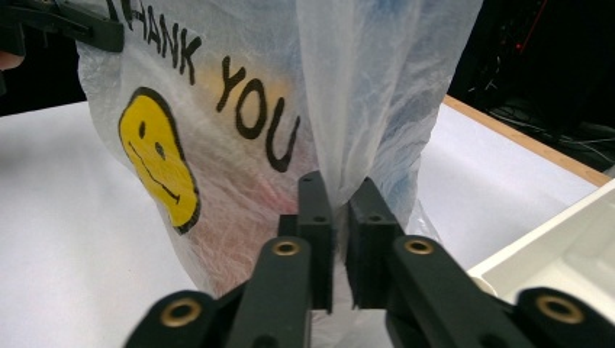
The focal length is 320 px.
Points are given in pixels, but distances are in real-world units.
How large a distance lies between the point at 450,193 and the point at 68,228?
0.34 meters

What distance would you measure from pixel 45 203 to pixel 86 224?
5.0 centimetres

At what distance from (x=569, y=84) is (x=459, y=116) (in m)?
1.39

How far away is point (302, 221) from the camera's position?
0.08m

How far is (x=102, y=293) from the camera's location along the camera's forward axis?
0.22 m

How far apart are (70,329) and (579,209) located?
31.9cm

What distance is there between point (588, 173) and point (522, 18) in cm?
161.2

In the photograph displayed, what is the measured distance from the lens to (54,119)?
364mm

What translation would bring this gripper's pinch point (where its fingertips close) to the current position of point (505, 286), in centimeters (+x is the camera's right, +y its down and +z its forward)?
(12.0, 6.4, 9.0)

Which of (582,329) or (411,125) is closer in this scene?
(582,329)

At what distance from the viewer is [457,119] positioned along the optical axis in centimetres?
41.0

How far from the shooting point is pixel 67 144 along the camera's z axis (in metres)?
0.33

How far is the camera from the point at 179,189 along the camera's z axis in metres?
0.19

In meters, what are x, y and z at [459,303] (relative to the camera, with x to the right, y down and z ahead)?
(0.026, 0.022, 0.052)

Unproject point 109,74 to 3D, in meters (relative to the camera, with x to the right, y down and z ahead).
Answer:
(-0.147, -0.075, 0.234)

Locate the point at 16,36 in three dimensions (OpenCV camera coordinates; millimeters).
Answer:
(-215, -103, 233)

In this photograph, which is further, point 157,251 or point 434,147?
point 434,147

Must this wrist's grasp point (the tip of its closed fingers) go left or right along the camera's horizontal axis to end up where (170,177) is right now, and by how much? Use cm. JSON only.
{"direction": "left", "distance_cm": 9.2}

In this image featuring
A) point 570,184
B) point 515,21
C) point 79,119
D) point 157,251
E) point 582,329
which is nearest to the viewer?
point 582,329

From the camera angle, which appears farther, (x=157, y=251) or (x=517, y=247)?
(x=157, y=251)

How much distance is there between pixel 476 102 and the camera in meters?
1.61

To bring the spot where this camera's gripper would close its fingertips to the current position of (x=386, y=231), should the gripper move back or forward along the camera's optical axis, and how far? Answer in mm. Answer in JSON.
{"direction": "back", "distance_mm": 37}

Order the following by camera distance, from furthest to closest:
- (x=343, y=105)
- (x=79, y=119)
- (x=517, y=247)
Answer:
(x=79, y=119) > (x=517, y=247) > (x=343, y=105)

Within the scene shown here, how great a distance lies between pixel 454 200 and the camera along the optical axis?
11.80 inches

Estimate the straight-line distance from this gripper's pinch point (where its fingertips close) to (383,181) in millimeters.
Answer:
20

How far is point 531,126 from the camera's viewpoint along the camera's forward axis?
5.298 feet

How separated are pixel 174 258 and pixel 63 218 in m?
0.11
